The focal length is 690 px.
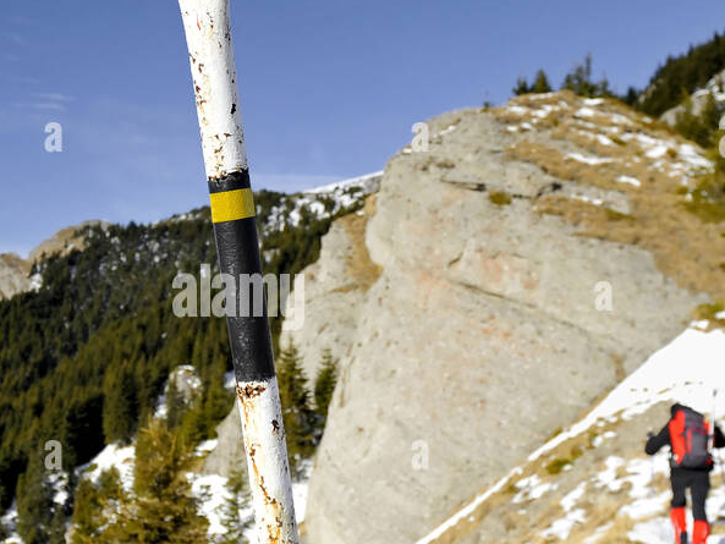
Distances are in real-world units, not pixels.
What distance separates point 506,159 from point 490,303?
26.9ft

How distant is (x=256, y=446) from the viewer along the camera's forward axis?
2.72 m

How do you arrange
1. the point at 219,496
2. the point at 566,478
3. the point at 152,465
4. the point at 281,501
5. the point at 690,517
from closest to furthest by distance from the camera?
1. the point at 281,501
2. the point at 690,517
3. the point at 566,478
4. the point at 152,465
5. the point at 219,496

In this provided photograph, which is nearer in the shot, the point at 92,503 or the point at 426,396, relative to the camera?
the point at 426,396

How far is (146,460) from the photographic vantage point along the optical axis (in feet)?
85.1

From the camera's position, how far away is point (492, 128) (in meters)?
38.5

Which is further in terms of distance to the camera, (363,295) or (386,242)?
(363,295)

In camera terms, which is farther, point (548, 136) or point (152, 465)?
point (548, 136)

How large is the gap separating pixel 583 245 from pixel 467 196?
6.64 meters

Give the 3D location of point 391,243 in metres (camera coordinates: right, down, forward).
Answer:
(1.32, -1.38, 39.76)

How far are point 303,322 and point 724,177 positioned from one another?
32.8 m

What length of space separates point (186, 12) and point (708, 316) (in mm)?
27509

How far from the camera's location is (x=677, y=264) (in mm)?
29474

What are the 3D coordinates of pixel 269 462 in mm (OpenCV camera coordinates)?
(-388, 789, 2732)

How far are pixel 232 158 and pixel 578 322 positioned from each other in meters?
28.1

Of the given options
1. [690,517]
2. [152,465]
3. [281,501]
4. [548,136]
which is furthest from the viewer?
[548,136]

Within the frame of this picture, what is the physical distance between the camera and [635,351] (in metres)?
27.6

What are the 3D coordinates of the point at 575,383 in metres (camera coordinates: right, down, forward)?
(7.92, 4.46, 28.05)

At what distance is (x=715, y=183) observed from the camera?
110ft

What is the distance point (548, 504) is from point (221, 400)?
5635 centimetres

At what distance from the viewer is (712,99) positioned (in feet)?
262

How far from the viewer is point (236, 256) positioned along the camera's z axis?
9.13 feet

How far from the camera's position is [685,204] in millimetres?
32422
